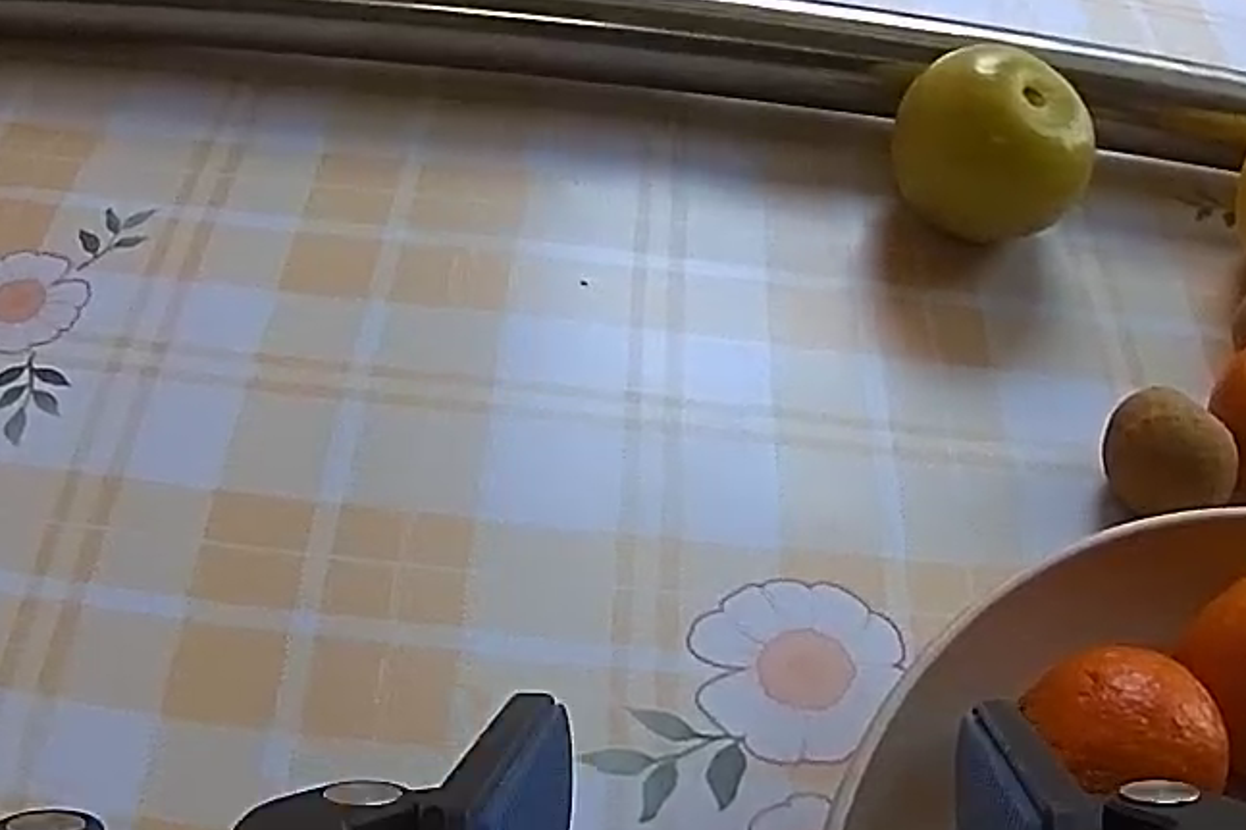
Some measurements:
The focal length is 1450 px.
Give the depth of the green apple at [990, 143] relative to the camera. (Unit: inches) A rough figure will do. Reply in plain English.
The green apple at [990, 143] has a depth from the camera of 13 in.
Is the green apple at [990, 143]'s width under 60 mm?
yes
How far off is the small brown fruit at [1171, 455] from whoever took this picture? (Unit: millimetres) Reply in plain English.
The distance from the camera to the small brown fruit at [1171, 455] is 279 mm.
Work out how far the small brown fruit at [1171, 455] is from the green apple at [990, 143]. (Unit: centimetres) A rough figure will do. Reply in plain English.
Taking depth into account, the small brown fruit at [1171, 455] and the green apple at [990, 143] are 8 cm apart.
